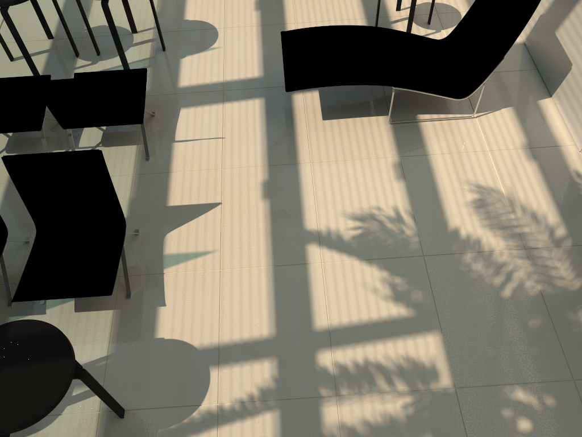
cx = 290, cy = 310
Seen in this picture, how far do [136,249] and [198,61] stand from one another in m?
2.58

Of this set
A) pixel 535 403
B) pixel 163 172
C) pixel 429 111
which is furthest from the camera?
pixel 429 111

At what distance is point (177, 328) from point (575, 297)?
3.02m

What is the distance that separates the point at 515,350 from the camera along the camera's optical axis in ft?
11.7

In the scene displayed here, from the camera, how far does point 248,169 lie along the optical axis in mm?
4554

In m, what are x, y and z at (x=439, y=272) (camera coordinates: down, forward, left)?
(-0.30, 3.91, -1.17)

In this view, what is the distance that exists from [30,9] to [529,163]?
605 centimetres

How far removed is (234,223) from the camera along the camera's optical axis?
13.9 ft

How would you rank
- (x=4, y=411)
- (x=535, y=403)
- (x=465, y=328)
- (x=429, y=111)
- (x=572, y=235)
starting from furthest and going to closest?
(x=429, y=111) → (x=572, y=235) → (x=465, y=328) → (x=535, y=403) → (x=4, y=411)

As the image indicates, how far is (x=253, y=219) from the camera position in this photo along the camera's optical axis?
4249 millimetres

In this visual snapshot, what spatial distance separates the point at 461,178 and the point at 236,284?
87.9 inches

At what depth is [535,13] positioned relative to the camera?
5216mm

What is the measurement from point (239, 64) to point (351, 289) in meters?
3.10

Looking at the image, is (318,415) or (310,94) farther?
(310,94)

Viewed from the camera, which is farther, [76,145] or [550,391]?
[76,145]

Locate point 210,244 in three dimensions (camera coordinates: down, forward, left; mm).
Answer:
(-553, 4132, 675)

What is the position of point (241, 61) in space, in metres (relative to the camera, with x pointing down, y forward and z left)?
(-2.71, 5.39, 0.54)

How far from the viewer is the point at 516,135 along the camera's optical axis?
466 centimetres

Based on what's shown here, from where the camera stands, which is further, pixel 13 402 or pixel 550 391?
pixel 550 391

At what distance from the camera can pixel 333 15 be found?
5.77 metres

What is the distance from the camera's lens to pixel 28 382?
271 cm

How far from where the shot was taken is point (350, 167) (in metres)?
4.52

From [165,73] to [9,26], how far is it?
1502 millimetres
